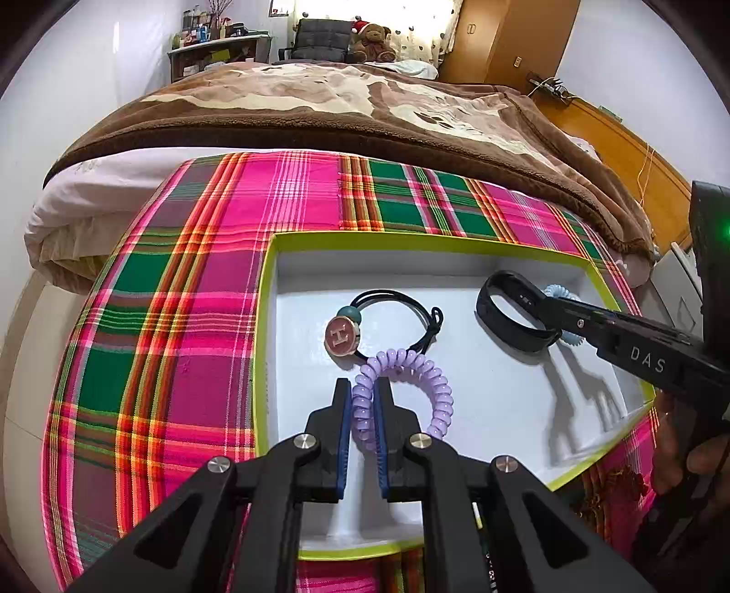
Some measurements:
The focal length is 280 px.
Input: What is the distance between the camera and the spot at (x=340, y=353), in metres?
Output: 0.137 metres
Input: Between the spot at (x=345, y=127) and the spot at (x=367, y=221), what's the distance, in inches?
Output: 10.0 inches
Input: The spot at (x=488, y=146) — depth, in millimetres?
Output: 557 millimetres
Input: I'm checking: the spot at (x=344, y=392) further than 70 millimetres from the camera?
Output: yes
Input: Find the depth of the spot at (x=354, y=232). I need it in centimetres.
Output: 15.3 centimetres
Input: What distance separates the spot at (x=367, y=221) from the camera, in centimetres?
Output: 21.0 centimetres
